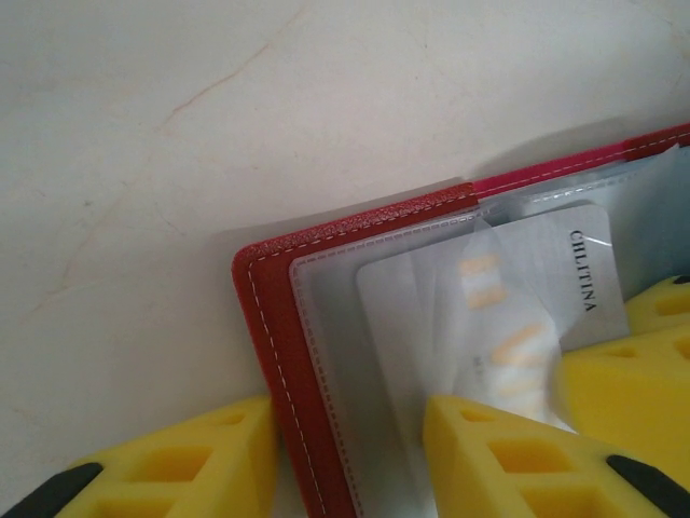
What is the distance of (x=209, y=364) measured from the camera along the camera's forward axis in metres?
0.09

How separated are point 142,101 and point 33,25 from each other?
0.88 inches

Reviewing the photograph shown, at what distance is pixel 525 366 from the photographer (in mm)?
98

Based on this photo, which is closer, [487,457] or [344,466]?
[487,457]

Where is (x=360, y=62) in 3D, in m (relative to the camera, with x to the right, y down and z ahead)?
(0.003, -0.043, 0.093)

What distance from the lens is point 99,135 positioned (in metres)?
0.08

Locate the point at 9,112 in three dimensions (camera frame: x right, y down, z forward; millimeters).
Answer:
(-63, -27, 79)

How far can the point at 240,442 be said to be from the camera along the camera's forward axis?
0.07m

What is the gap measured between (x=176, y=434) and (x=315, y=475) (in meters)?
0.03

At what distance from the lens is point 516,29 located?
101 millimetres

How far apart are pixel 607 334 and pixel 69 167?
123 mm

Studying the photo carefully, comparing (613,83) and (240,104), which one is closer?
(240,104)

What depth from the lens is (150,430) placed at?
0.09 metres

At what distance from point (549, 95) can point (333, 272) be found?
0.232 feet

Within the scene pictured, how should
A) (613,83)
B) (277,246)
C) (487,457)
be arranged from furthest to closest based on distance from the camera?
(613,83) → (277,246) → (487,457)

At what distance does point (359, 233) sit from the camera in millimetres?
90

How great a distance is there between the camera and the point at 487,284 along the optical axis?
0.10 meters

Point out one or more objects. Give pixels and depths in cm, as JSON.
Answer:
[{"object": "white credit card", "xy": [587, 269], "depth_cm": 9.9}, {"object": "card holder", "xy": [268, 324], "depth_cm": 8.6}]
